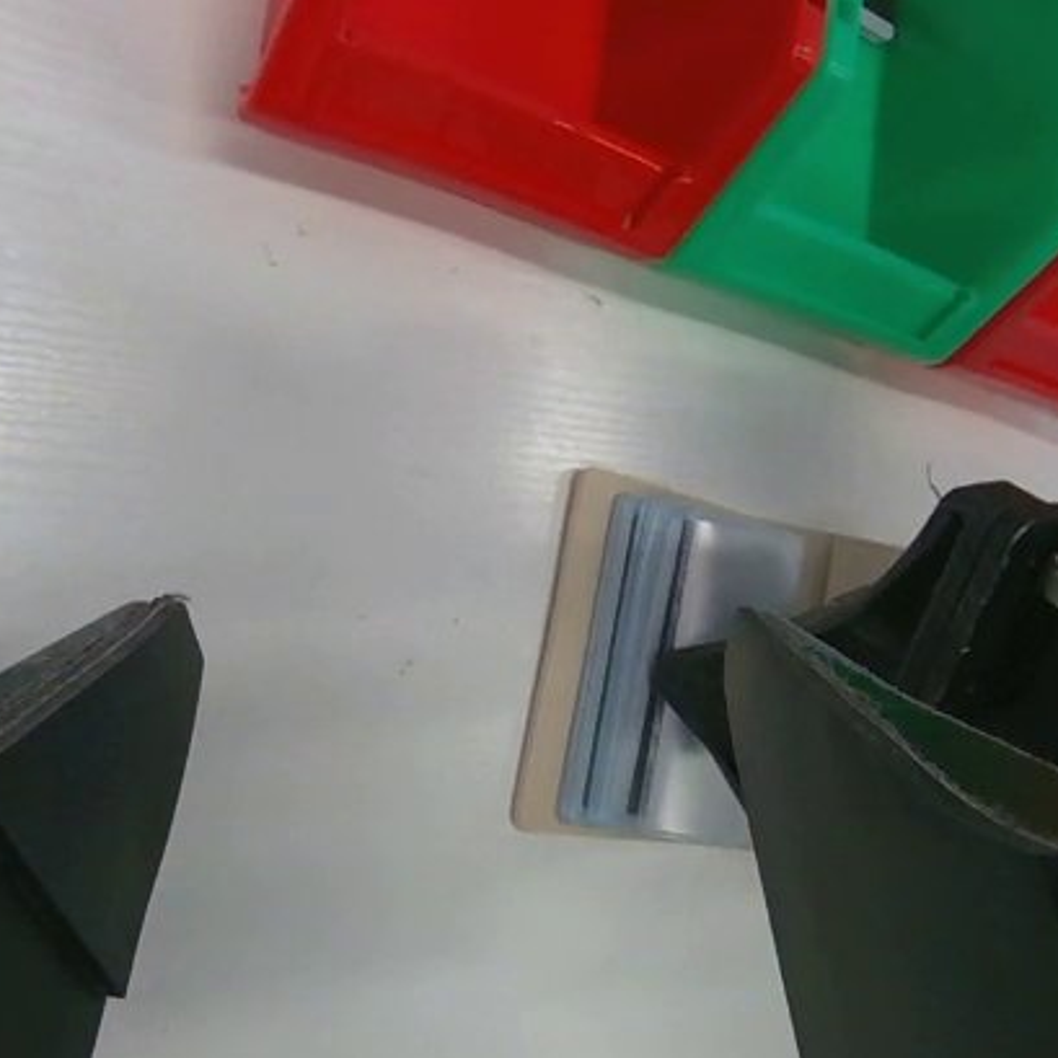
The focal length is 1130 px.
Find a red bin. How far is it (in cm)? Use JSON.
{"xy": [541, 42], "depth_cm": 31.4}
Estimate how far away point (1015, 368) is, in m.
0.378
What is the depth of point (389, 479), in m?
0.290
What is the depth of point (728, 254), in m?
0.304
